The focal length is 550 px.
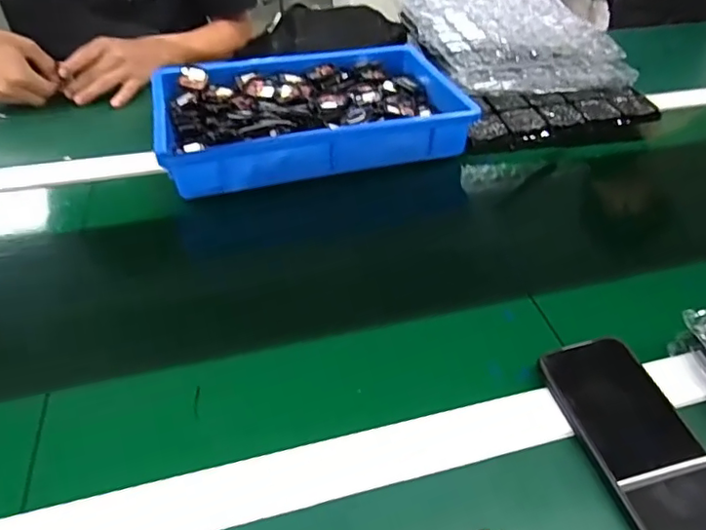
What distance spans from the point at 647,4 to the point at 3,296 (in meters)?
1.643

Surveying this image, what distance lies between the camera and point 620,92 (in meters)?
0.761

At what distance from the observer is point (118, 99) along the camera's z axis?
80.2 centimetres

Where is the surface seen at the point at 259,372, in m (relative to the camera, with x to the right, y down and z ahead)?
(-0.081, 0.095, 0.497)

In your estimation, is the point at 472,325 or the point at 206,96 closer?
the point at 472,325

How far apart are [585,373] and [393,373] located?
0.163m

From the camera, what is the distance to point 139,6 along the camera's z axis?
96.4cm

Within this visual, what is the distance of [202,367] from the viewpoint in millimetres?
490

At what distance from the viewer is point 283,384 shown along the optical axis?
497 mm

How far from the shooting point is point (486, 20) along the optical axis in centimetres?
78.5

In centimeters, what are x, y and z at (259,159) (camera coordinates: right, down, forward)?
(-10.2, -11.7, 61.2)

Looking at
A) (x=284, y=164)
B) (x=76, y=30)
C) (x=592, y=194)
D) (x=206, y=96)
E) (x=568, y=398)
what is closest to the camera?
(x=568, y=398)

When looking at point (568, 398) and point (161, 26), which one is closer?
point (568, 398)

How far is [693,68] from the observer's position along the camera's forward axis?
1.287 m

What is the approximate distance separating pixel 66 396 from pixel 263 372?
0.152 meters

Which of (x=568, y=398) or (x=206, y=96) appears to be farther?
(x=206, y=96)

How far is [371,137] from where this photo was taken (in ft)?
2.085

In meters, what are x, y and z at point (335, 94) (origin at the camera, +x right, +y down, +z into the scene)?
(-0.021, -0.222, 0.714)

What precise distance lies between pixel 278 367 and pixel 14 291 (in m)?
0.960

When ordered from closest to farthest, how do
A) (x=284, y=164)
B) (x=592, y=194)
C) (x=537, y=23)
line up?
(x=284, y=164)
(x=537, y=23)
(x=592, y=194)

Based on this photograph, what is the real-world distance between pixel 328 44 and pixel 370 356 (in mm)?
505

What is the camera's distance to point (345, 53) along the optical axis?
2.628 ft

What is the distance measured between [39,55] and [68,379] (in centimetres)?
72.0
